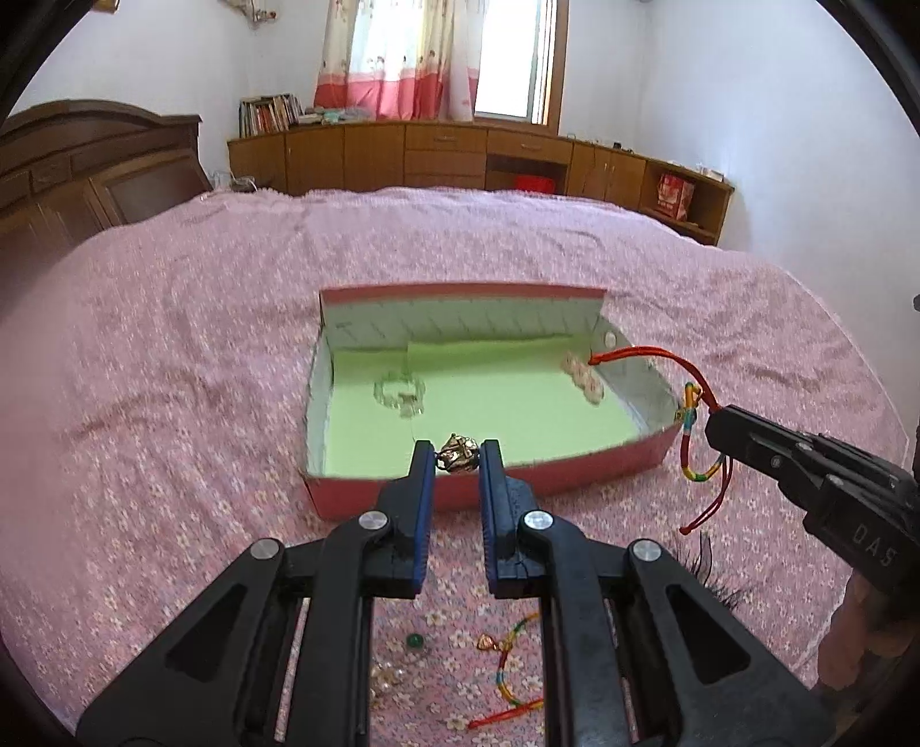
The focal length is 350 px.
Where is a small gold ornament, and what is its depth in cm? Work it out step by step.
Location: (459, 453)
Opposite edges: (456, 473), (459, 435)
Apparent size = sqrt((459 - 456)^2 + (473 - 435)^2) = 38 px
True size: about 1.4 cm
Depth = focal length * true size / apparent size = 350 * 1.4 / 38 = 12.9 cm
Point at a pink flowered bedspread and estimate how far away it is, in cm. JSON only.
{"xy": [173, 374], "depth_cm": 28.7}
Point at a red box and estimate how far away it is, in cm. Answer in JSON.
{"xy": [345, 496], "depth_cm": 18.5}
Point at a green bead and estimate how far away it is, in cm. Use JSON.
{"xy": [416, 639], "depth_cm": 15.1}
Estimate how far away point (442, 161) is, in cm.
191.3
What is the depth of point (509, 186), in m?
2.158
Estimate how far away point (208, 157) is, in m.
1.364
